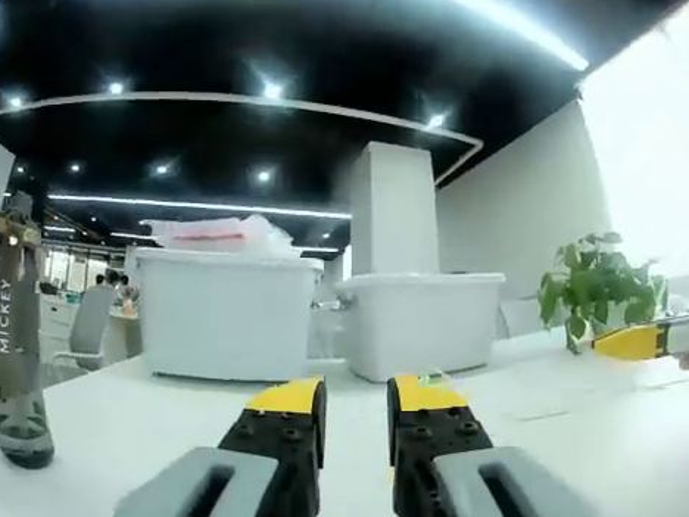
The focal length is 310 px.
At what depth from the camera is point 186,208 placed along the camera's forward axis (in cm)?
480.3

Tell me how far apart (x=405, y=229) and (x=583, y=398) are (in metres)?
2.82

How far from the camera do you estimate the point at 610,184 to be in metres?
1.83

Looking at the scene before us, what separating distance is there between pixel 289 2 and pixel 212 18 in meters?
0.65

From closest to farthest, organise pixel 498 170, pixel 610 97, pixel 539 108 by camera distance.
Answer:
pixel 610 97
pixel 539 108
pixel 498 170

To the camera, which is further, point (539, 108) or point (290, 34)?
point (539, 108)

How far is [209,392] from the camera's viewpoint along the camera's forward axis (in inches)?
20.74

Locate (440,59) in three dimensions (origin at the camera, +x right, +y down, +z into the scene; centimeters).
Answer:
(82.3, -169.2, 217.4)

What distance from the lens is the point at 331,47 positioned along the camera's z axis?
2.14m

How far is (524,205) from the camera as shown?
2887 millimetres

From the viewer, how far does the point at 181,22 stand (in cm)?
171.0

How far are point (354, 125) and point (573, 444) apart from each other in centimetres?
337.5

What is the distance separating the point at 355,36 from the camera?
2.01 m

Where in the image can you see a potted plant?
(598, 293)

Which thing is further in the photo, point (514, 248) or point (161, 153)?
point (161, 153)

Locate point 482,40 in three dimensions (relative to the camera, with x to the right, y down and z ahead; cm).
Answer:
(111.8, -175.2, 188.1)

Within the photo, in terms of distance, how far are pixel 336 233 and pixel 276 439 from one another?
557.6cm

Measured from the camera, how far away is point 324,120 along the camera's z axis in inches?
120.46
